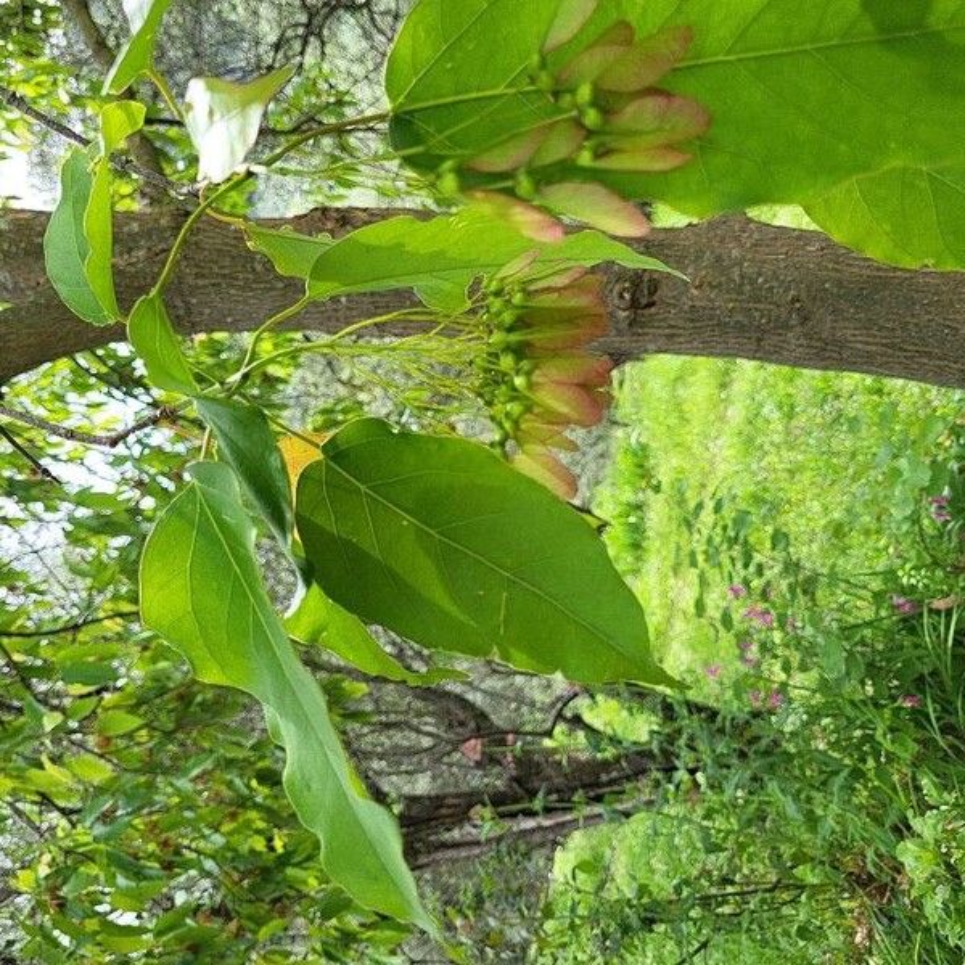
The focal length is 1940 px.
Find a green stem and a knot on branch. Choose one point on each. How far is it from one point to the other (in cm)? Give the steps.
Green stem: at (327, 343), depth ≈ 59.6 cm
Knot on branch: at (631, 296), depth ≈ 101.9 cm
Difference in the image plane ≈ 13.7 cm
Depth difference = 101.9 − 59.6 = 42.3 cm
Total distance = √(difference in the image plane² + depth difference²) = √(13.7² + 42.3²) = 44.5 cm
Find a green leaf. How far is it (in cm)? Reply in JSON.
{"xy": [272, 673], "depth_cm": 56.1}
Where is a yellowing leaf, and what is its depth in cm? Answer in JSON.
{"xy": [301, 454], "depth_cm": 64.2}
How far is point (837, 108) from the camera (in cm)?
51.4
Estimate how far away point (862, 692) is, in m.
1.31
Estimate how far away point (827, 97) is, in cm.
51.5
